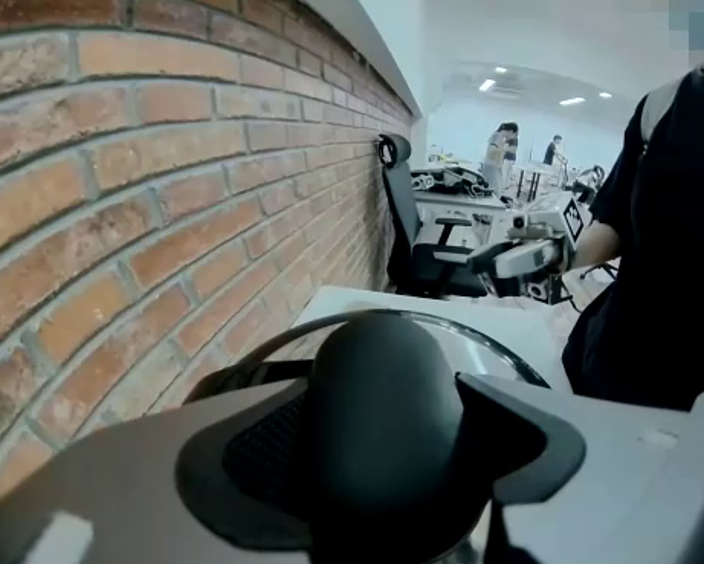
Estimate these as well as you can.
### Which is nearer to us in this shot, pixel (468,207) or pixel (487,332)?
Pixel (487,332).

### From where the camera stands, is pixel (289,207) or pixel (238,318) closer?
Pixel (238,318).

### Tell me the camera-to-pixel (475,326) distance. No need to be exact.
~46 centimetres.

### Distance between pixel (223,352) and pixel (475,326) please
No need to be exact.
~49 centimetres.

